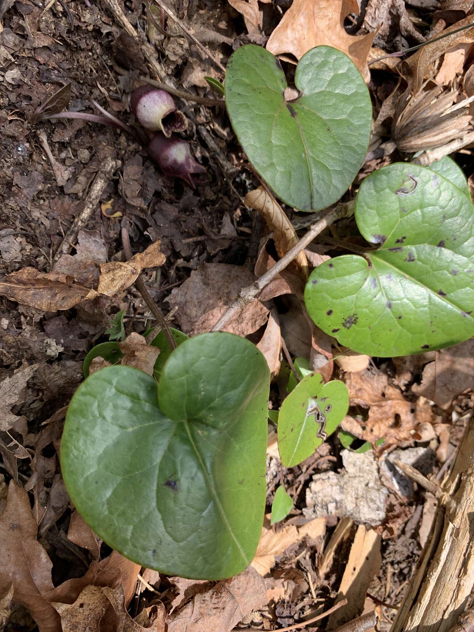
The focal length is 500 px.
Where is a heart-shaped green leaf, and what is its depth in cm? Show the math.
Position in the image: (174, 457)
Edges: (157, 569), (193, 338)
Span in pixels = sqrt((193 - 157)^2 + (569 - 338)^2) = 234 px
True span ≈ 7.1 cm
Depth = focal length * true span / span in pixels = 500 * 7.1 / 234 = 15.2 cm
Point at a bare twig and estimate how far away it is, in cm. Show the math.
Position in the image: (284, 262)
Edges: (212, 329), (352, 201)
Span in pixels = sqrt((352 - 212)^2 + (329 - 201)^2) = 190 px
True span ≈ 7.4 cm
Depth = focal length * true span / span in pixels = 500 * 7.4 / 190 = 19.5 cm
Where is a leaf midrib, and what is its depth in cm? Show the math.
Position in the image: (214, 494)
Edges: (182, 422), (247, 565)
Span in pixels = sqrt((247 - 182)^2 + (565 - 422)^2) = 157 px
True span ≈ 4.7 cm
Depth = focal length * true span / span in pixels = 500 * 4.7 / 157 = 15.0 cm
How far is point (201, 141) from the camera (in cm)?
21.4
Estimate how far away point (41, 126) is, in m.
0.189
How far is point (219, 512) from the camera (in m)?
0.151
